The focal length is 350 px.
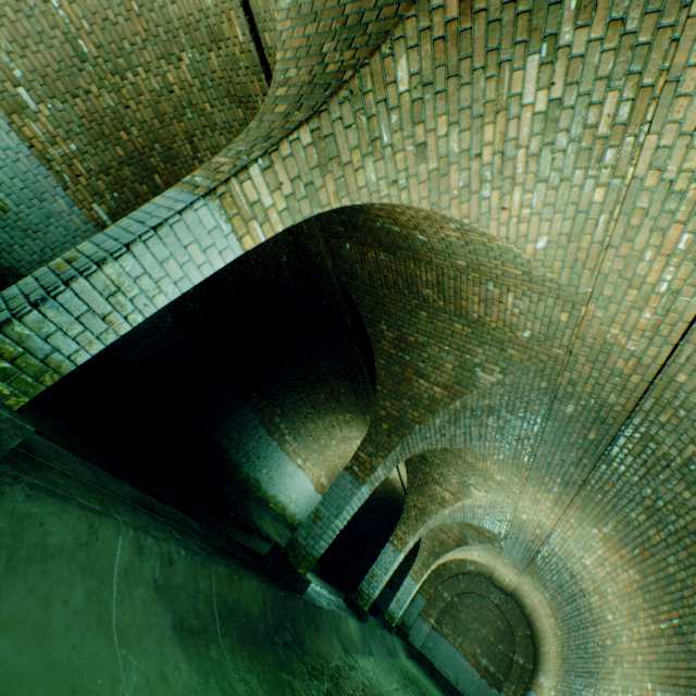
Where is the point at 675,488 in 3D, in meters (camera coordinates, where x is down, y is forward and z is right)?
(1.77, 4.37, 4.12)

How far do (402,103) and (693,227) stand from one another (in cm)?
243

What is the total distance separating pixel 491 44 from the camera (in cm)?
245

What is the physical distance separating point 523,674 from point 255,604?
55.0 ft

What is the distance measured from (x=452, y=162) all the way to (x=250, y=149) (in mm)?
1698

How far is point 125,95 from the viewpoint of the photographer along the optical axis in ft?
17.4

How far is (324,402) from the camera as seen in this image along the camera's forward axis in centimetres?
1173

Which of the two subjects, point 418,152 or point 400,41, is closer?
point 400,41

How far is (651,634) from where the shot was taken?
5441 millimetres

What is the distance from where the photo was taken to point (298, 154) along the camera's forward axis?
2533mm

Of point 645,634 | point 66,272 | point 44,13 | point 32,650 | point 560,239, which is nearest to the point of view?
point 32,650

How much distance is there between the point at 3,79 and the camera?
461cm

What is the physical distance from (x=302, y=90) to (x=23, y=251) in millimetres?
5444

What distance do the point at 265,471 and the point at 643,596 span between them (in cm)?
985

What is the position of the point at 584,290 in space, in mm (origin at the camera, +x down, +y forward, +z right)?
(-608, 3707, 2520)

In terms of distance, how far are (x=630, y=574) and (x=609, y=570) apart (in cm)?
79

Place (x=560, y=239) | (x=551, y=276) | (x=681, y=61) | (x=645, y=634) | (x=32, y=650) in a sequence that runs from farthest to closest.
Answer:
(x=645, y=634) > (x=551, y=276) > (x=560, y=239) > (x=681, y=61) > (x=32, y=650)

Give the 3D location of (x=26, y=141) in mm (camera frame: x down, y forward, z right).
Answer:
(-2949, 4980, -4599)

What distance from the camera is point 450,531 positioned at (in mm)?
13117

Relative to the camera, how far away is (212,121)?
5617mm

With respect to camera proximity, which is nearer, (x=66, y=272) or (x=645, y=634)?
(x=66, y=272)

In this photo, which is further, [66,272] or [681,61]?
[681,61]

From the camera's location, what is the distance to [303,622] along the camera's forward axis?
496cm
